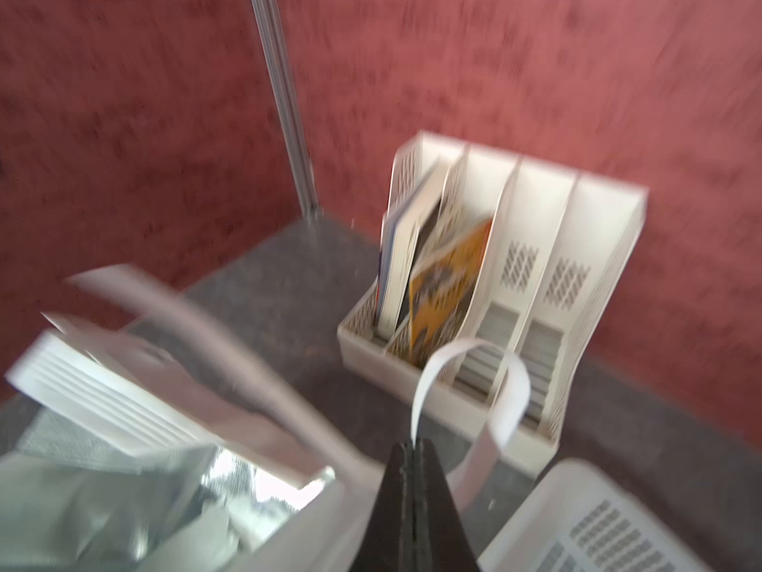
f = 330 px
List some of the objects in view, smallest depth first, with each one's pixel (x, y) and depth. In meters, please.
1. white plastic basket: [576, 519]; 0.373 m
2. white book: [418, 220]; 0.418 m
3. white book: [392, 217]; 0.420 m
4. yellow book: [442, 285]; 0.434 m
5. white file organizer: [561, 239]; 0.500 m

